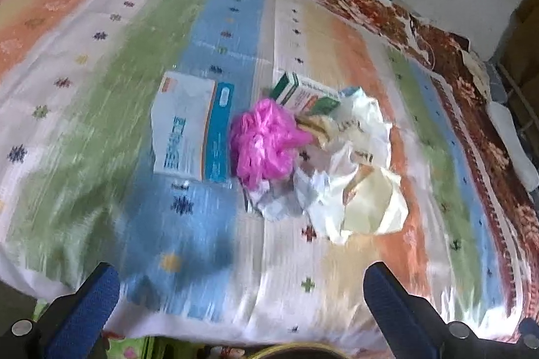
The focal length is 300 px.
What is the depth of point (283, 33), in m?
0.57
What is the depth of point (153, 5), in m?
0.48
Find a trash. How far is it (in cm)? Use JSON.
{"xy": [191, 110], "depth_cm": 37.3}
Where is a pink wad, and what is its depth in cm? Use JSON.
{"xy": [265, 132], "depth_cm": 32.1}
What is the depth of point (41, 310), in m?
0.43
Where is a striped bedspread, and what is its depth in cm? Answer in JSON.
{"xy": [2, 132], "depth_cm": 25.6}
